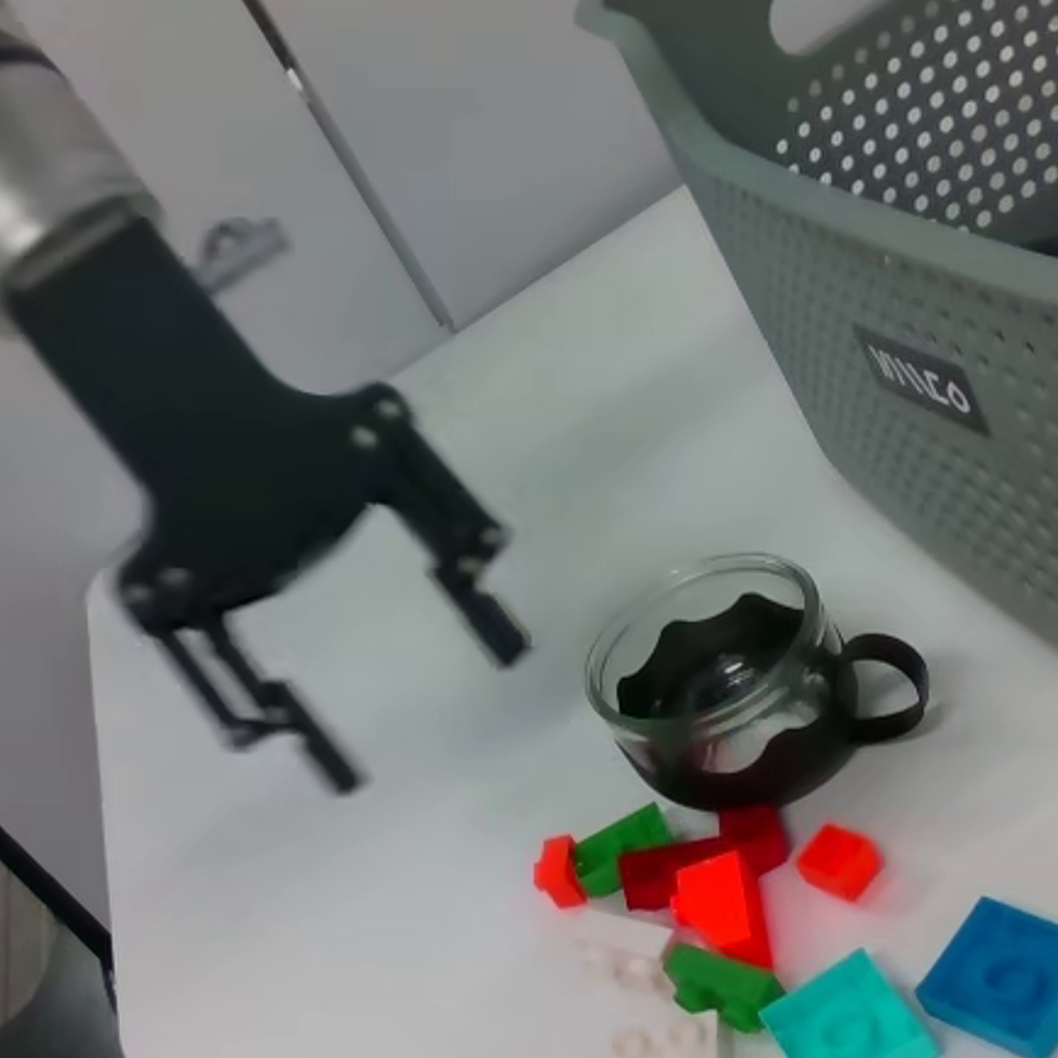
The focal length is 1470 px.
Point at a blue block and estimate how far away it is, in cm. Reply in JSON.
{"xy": [1015, 978], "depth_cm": 35.0}
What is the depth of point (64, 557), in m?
0.836
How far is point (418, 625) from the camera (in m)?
0.615
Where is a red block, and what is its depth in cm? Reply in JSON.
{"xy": [839, 859], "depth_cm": 39.9}
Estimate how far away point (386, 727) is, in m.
0.574
